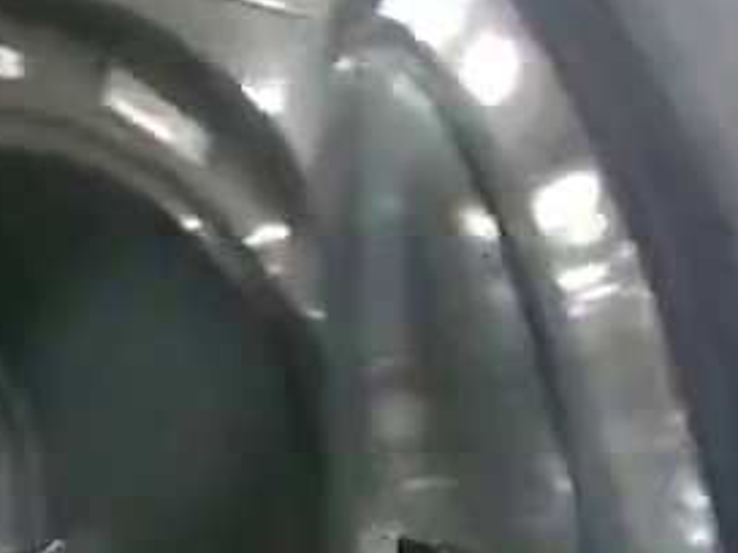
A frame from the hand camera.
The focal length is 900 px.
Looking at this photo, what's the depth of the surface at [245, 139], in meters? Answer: 0.580 m
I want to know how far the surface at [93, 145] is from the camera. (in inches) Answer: 19.9 in
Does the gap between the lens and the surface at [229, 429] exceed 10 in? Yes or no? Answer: yes
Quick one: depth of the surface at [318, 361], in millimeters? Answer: 594 mm
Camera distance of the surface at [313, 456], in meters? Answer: 0.597 m
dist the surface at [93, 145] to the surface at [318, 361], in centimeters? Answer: 20.3 cm
